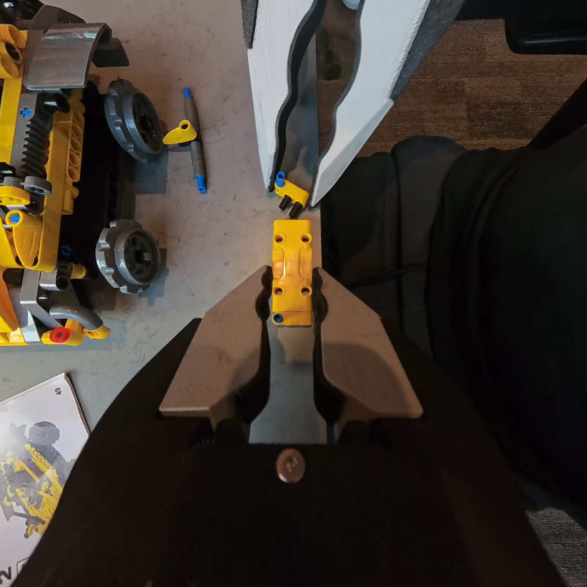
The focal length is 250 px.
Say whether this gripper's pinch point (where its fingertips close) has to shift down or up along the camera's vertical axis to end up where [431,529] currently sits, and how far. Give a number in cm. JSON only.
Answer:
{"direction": "down", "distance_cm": 5.5}

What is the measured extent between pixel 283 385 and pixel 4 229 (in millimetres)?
153

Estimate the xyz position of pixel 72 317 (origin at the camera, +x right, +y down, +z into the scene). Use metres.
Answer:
(-0.110, 0.012, 0.123)

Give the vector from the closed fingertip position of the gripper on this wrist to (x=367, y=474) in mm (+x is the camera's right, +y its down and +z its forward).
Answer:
(15, 51, -104)

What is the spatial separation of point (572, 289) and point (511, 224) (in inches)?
2.34

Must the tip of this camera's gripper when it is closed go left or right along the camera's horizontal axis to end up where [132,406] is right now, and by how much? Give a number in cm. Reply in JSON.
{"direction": "left", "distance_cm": 4.2}

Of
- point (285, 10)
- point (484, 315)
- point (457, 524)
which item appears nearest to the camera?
point (457, 524)

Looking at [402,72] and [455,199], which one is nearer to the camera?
[402,72]

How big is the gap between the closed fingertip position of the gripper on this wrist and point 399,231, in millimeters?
156

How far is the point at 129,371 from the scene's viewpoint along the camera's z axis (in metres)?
0.148

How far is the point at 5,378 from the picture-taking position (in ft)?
0.486

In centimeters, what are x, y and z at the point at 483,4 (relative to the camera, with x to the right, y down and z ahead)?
(16.1, -24.5, 20.9)

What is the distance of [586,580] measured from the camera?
28.00 inches

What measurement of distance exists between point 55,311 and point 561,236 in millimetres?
291

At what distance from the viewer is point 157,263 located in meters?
0.150

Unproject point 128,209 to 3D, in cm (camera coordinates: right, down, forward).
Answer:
(-10.8, -5.5, 16.1)

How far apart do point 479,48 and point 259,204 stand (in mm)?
1383

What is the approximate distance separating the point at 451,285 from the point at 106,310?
0.860 feet

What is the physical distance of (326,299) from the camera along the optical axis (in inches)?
4.13

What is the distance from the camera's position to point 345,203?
0.282 metres

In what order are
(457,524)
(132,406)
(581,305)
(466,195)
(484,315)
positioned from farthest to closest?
(466,195)
(484,315)
(581,305)
(132,406)
(457,524)

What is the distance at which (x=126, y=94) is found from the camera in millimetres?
132

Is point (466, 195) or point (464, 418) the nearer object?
point (464, 418)

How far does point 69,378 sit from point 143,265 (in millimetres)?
83

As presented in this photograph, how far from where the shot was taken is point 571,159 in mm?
170

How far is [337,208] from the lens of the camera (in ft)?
0.931
